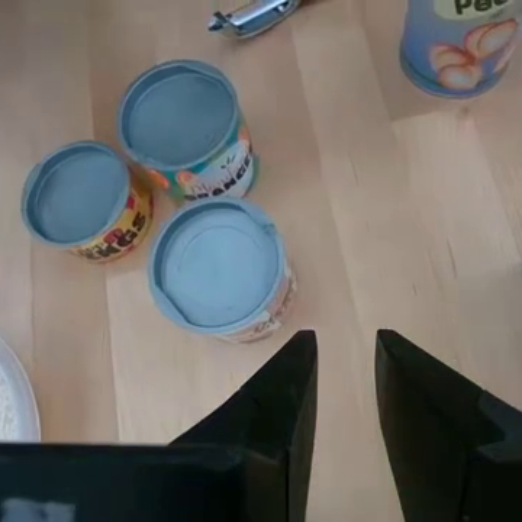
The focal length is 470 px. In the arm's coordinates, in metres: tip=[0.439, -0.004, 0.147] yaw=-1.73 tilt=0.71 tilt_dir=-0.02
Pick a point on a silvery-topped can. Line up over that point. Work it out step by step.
Silvery-topped can: pixel (461, 35)
Where the gripper would land: (355, 399)
Offset right in the picture ≈ 0.063 m
Offset up in the picture ≈ 0.172 m
Picture right, in the arm's axes = (cos(yaw), sin(yaw)) = (cos(-1.73), sin(-1.73)) = (-0.159, -0.987)
Picture up, in the arm's axes = (-sin(yaw), cos(yaw)) = (0.987, -0.159)
Move = offset right × picture right + offset up × picture up = 0.063 × (-0.159, -0.987) + 0.172 × (0.987, -0.159) = (0.160, -0.090) m
Target = tip + move = (0.439, -0.004) + (0.160, -0.090) = (0.599, -0.094) m
Length of the move = √(0.160² + (-0.090)²) = 0.184 m
Lined up already (within 0.02 m)? 0.184 ≥ 0.02, so no
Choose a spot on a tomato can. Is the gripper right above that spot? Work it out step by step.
Tomato can: pixel (87, 203)
Where the gripper would land: (355, 399)
Offset right in the picture ≈ -0.146 m
Offset up in the picture ≈ 0.105 m
Picture right, in the arm's axes = (cos(yaw), sin(yaw)) = (cos(-1.73), sin(-1.73)) = (-0.159, -0.987)
Picture up, in the arm's axes = (-sin(yaw), cos(yaw)) = (0.987, -0.159)
Move = offset right × picture right + offset up × picture up = -0.146 × (-0.159, -0.987) + 0.105 × (0.987, -0.159) = (0.127, 0.127) m
Target = tip + move = (0.439, -0.004) + (0.127, 0.127) = (0.566, 0.123) m
Length of the move = √(0.127² + 0.127²) = 0.180 m
Lined up (within 0.02 m)? 0.180 ≥ 0.02, so no
